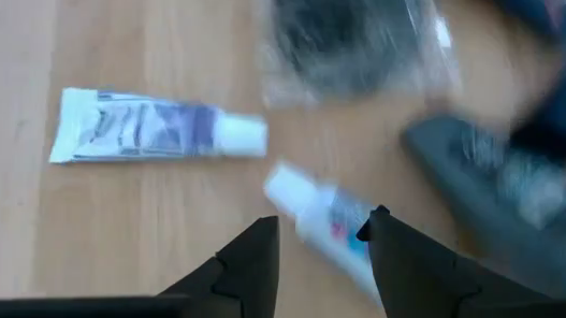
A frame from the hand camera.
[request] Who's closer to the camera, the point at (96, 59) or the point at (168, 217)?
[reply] the point at (168, 217)
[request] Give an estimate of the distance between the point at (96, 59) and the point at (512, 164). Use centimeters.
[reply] 19.3 centimetres
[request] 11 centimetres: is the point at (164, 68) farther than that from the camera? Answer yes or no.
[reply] yes
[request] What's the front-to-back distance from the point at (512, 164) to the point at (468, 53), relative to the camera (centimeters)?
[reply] 5.9 centimetres
